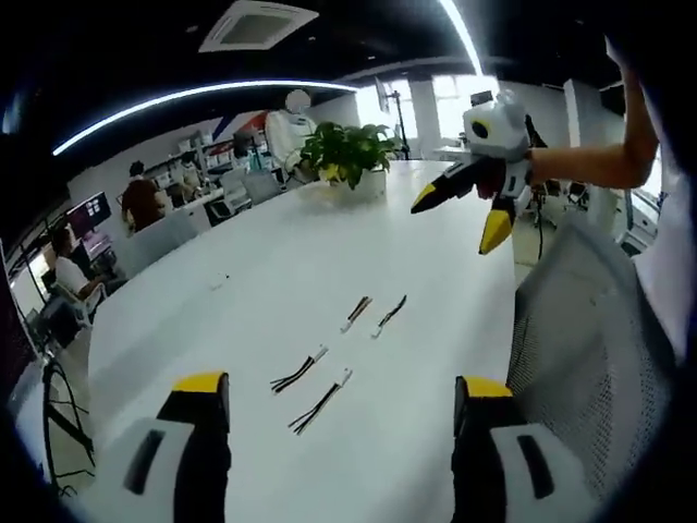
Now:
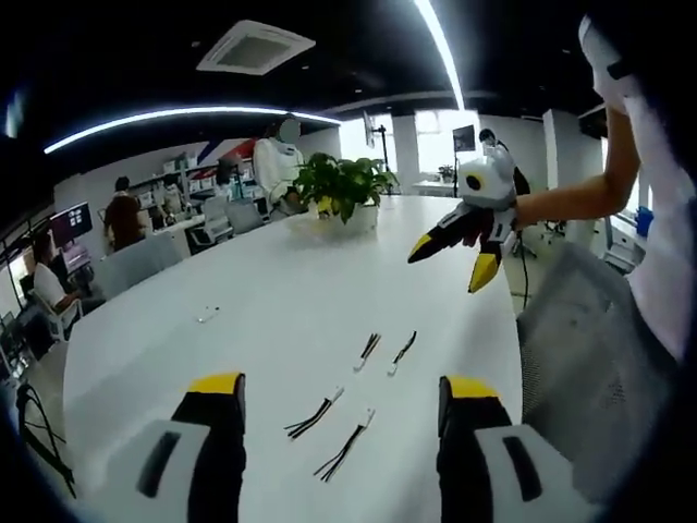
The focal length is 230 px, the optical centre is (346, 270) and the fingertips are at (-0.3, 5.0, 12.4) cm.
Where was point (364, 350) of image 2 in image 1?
[352, 312]
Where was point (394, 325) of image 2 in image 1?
[387, 288]
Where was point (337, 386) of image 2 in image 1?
[321, 345]
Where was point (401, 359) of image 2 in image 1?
[387, 322]
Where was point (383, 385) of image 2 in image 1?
[366, 346]
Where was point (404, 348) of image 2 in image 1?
[392, 311]
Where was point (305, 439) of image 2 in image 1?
[285, 393]
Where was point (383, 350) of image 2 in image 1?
[371, 313]
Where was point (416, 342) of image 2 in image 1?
[405, 306]
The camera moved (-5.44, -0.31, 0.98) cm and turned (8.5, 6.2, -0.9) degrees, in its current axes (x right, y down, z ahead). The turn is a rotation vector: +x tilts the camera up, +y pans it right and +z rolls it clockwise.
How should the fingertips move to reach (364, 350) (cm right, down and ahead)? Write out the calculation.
Same point in image 1: (352, 312)
Lens distortion: small
Without the rotation = (352, 312) rotated by (-8.5, -6.2, 0.9) degrees = (326, 349)
Shift in x = 326 - 364 = -38 px
Pixels from centre = 326 - 346 = -20 px
Depth = (focal length × move right - pixels from centre × move ahead) / shift = (230 × (-5.44) - (-20) × 0.98) / (-38) = (-1251.2 - (-19.6)) / (-38) = -1231.6 / (-38) = 32.4 cm
Right of the camera ≈ 2.6 cm
Down from the camera ≈ 11.7 cm
From the fingertips = (right, down, depth) - fingertips = (2.6, 11.7, 32.4) - (-0.3, 5.0, 12.4) = (2.9, 6.7, 20.0) cm
Would the fingertips close on that exact spot? no
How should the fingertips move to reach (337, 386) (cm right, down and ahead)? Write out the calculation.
Same point in image 1: (321, 345)
Lens distortion: small
Without the rotation = (321, 345) rotated by (-8.5, -6.2, 0.9) degrees = (291, 386)
Shift in x = 291 - 337 = -46 px
Pixels from centre = 291 - 346 = -55 px
Depth = (focal length × move right - pixels from centre × move ahead) / shift = (230 × (-5.44) - (-55) × 0.98) / (-46) = (-1251.2 - (-53.9)) / (-46) = -1197.3 / (-46) = 26.0 cm
Right of the camera ≈ -1.1 cm
Down from the camera ≈ 14.3 cm
From the fingertips = (right, down, depth) - fingertips = (-1.1, 14.3, 26.0) - (-0.3, 5.0, 12.4) = (-0.8, 9.3, 13.6) cm
Would the fingertips close on that exact spot? no
